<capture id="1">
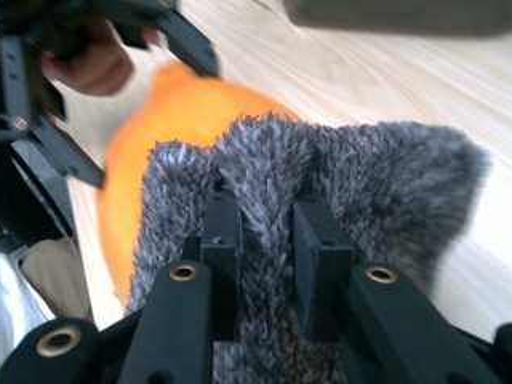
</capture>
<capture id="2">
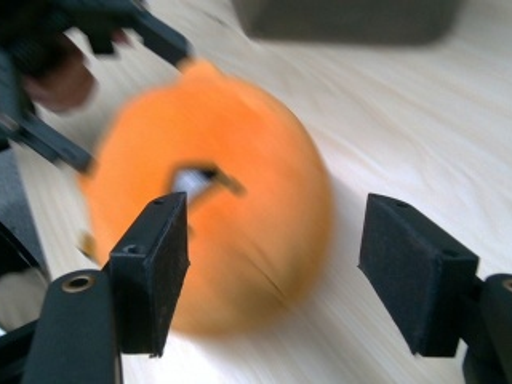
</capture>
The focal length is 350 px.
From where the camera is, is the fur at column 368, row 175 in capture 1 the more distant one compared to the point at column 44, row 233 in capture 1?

No.

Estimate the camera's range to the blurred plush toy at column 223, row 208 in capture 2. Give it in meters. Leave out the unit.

0.147

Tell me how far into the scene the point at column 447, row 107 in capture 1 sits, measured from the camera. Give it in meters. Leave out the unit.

0.243

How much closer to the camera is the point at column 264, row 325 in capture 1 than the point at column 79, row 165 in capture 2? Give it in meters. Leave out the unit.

0.089

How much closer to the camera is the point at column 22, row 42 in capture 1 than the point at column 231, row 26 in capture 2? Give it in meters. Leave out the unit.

0.223

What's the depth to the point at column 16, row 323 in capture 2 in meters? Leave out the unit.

0.316

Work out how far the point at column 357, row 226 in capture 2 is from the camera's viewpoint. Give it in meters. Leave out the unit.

0.216

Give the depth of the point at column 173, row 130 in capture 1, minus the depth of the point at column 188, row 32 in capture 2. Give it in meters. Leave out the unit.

-0.267

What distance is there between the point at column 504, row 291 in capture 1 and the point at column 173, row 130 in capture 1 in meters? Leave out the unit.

0.168

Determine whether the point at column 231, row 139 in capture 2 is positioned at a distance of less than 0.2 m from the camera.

Yes.

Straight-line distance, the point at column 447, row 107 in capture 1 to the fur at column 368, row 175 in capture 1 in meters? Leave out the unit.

0.183

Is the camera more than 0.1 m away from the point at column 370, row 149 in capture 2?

Yes.

